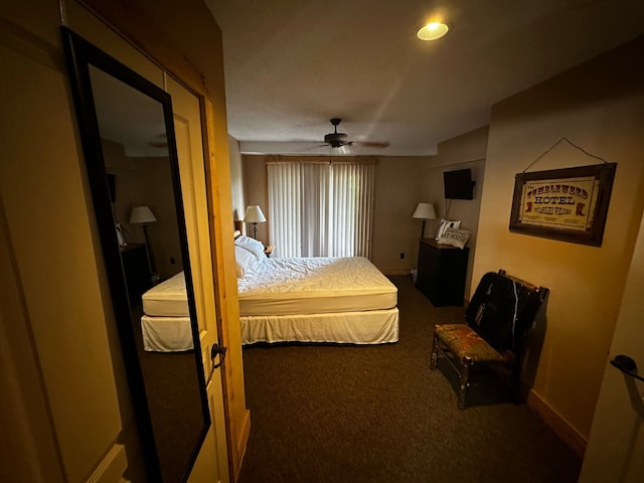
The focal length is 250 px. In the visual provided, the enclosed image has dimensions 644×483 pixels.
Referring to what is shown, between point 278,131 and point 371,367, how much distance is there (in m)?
3.09

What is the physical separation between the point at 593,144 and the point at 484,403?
6.65 feet

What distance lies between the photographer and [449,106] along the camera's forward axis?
7.98 ft

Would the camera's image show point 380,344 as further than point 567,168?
Yes

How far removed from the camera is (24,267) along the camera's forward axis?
0.41 metres

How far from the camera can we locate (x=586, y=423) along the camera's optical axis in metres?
1.66

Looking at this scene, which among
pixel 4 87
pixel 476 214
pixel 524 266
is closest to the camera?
pixel 4 87

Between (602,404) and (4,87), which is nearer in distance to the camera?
(4,87)

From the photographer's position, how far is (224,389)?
133 centimetres

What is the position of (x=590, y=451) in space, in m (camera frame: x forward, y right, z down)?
(1.20, 1.26, 0.99)

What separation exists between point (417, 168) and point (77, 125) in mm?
5215

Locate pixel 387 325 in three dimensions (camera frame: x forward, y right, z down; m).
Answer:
(2.81, 0.73, 0.93)

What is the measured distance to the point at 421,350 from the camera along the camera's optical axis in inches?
109

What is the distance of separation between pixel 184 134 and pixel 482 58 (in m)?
1.79

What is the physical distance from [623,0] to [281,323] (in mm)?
3093

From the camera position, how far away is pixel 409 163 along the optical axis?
4.97 m

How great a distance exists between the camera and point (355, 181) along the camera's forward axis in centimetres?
491

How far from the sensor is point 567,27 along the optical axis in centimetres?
129

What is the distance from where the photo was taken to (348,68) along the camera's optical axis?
173 centimetres

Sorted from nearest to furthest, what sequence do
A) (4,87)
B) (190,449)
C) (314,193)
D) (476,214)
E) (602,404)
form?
(4,87)
(190,449)
(602,404)
(476,214)
(314,193)

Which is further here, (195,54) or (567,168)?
(567,168)

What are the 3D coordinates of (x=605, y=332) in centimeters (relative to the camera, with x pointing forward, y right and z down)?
(154, 172, 55)

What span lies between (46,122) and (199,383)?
37.4 inches
